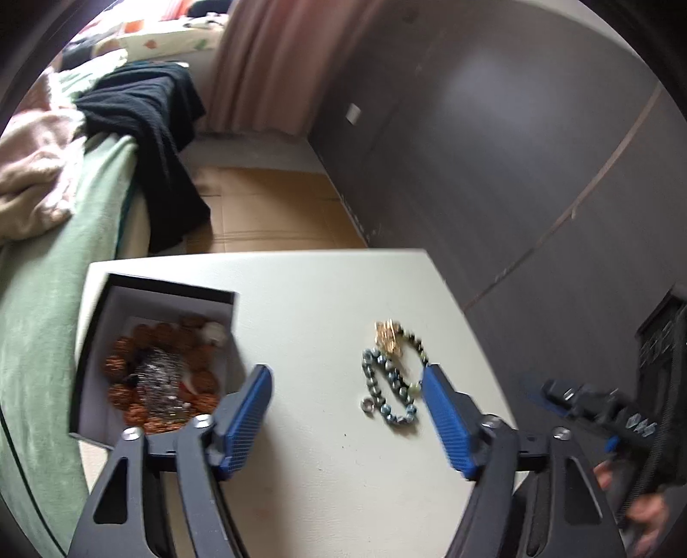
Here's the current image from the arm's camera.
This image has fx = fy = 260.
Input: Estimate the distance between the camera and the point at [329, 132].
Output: approx. 123.8cm
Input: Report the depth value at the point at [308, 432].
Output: approx. 19.0cm
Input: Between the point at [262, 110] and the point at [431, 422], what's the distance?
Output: approx. 156.0cm
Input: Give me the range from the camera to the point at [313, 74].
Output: approx. 101.6cm
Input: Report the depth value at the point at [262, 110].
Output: approx. 113.2cm
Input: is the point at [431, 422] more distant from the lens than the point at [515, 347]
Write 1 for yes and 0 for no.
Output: 0
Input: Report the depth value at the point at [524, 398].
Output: approx. 54.2cm
